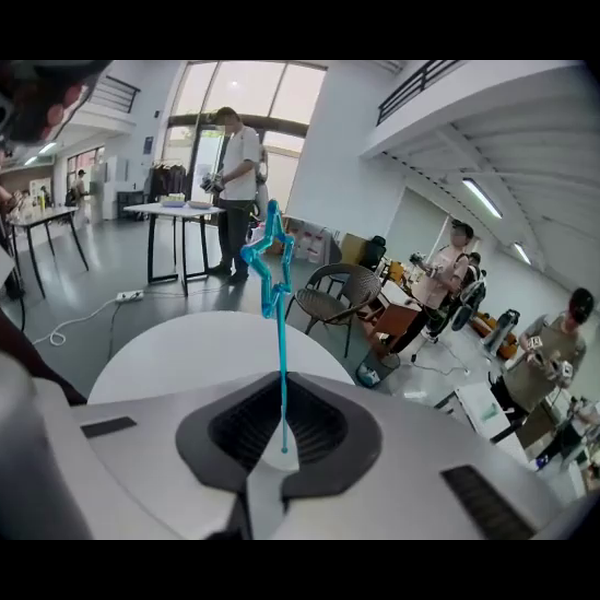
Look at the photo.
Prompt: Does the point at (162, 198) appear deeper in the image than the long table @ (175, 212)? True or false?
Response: true

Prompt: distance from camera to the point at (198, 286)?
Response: 1.54 m

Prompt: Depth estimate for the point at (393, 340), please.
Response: 1.66 m

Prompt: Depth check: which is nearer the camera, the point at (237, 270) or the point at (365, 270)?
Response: the point at (365, 270)

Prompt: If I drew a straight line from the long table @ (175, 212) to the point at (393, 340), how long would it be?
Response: 2.34 m

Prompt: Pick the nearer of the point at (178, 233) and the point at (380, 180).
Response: the point at (178, 233)

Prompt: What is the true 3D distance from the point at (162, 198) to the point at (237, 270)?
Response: 3.52 m

